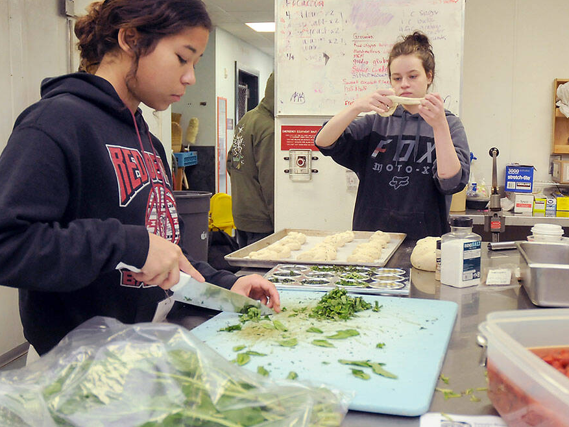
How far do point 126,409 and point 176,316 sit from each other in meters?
0.83

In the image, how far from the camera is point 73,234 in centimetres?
120

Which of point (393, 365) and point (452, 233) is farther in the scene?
point (452, 233)

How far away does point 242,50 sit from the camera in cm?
988

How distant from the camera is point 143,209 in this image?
60.1 inches

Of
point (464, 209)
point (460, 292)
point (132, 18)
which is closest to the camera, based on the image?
point (132, 18)

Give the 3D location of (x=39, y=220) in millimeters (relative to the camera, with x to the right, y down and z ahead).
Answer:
(-486, 15, 1210)

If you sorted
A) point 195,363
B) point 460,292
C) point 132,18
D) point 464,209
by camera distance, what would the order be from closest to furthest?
1. point 195,363
2. point 132,18
3. point 460,292
4. point 464,209

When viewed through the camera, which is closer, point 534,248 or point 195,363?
point 195,363

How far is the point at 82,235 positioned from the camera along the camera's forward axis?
1.20 m

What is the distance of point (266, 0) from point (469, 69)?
322 cm

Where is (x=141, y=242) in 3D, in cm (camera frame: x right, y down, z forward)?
(-29, 6, 123)

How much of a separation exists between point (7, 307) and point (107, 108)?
321cm

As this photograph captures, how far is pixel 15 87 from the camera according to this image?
4.34m

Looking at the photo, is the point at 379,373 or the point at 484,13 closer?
the point at 379,373

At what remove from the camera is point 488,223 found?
4.08 m

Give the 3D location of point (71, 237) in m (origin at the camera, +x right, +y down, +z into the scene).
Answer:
(-0.42, 0.05, 1.19)

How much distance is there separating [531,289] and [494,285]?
0.30 meters

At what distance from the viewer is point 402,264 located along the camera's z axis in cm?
223

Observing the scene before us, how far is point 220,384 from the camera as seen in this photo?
0.84m

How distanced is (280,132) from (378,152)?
5.19 ft

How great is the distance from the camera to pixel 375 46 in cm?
411

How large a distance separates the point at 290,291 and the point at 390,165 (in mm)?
1214
